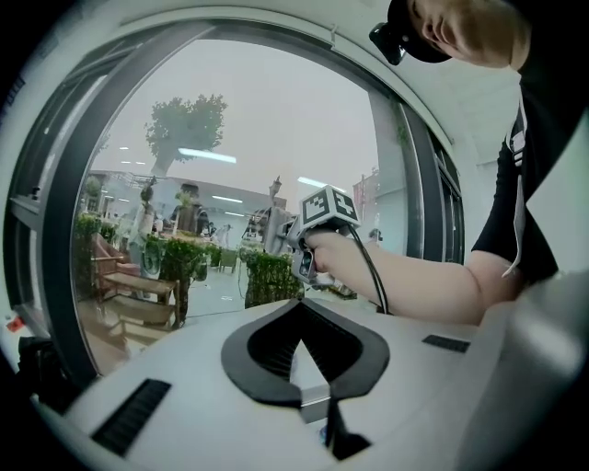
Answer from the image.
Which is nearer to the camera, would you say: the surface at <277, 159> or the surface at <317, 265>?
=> surface at <317, 265>
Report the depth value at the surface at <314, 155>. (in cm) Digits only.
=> 69.5
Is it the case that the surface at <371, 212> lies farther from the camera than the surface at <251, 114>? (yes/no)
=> Yes
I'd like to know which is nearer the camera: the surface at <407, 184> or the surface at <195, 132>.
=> surface at <195, 132>
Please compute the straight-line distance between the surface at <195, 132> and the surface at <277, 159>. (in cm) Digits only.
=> 44.3
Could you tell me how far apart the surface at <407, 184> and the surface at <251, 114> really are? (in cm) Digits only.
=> 105.8
